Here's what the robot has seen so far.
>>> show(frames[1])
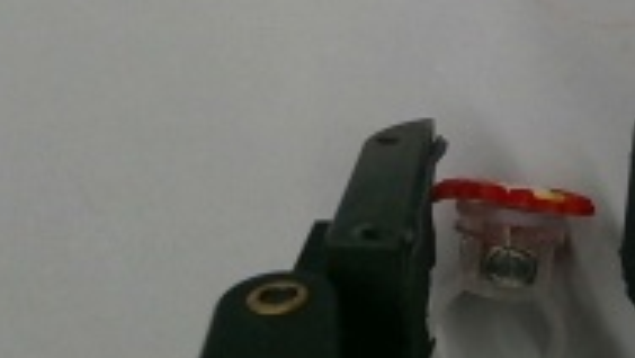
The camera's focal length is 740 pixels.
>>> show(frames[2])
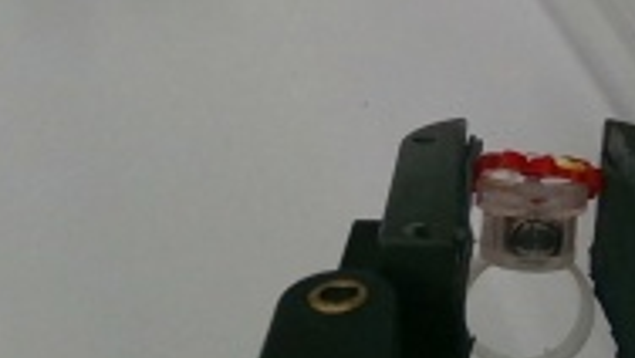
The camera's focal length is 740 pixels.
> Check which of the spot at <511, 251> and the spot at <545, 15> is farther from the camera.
Between the spot at <511, 251> and the spot at <545, 15>, the one lying at greater depth is the spot at <545, 15>.
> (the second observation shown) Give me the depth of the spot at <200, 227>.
The spot at <200, 227> appears at a camera distance of 7.7 in.
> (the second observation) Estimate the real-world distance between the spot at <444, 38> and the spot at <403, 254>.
A string stretched from the spot at <444, 38> to the spot at <403, 254> would measure 5.0 in.
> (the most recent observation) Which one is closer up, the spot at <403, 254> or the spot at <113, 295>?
Measured from the camera, the closer of the spot at <403, 254> and the spot at <113, 295> is the spot at <403, 254>.
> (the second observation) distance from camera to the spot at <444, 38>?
The spot at <444, 38> appears at a camera distance of 7.5 in.
